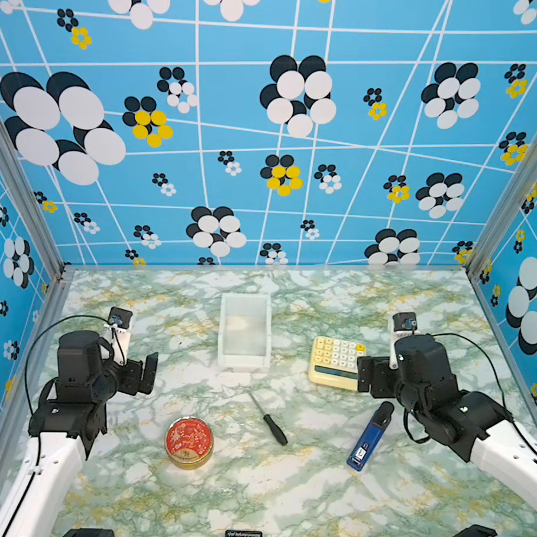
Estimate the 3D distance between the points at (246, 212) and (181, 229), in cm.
18.5
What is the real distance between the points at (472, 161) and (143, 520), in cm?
104.8
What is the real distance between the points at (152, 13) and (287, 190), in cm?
47.6
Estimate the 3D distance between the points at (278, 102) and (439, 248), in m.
0.622
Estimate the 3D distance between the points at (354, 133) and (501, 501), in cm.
80.7
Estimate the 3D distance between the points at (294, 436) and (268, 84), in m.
0.732
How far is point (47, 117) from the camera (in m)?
0.938
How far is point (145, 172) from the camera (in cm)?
104.8
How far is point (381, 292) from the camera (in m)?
1.166
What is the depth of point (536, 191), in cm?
101.0
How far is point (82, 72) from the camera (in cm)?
86.7
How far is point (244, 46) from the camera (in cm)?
83.5
